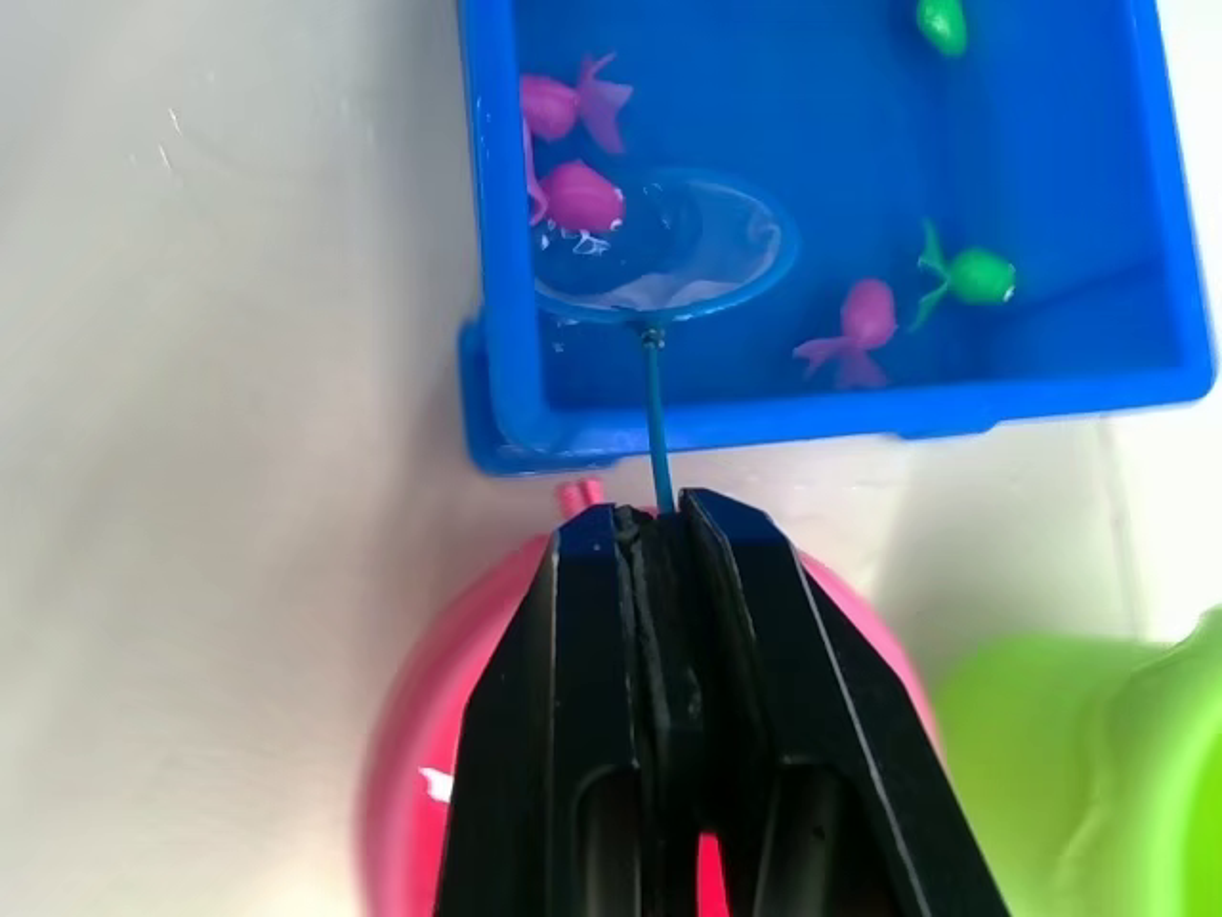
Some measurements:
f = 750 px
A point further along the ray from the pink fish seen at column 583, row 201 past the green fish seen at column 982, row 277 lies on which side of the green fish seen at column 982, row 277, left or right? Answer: Right
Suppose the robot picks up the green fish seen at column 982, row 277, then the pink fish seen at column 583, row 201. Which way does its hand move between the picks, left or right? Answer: Left
